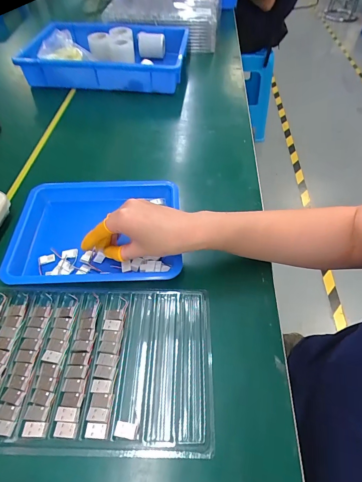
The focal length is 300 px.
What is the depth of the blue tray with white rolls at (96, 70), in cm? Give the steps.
Endpoints: (13, 57), (182, 66)
Physical span ≈ 40.6 cm
Span in pixels = √((182 - 13)² + (66 - 57)²) = 169 px
Distance = focal length · physical span / span in pixels = 300 · 40.6 / 169 = 72.1 cm
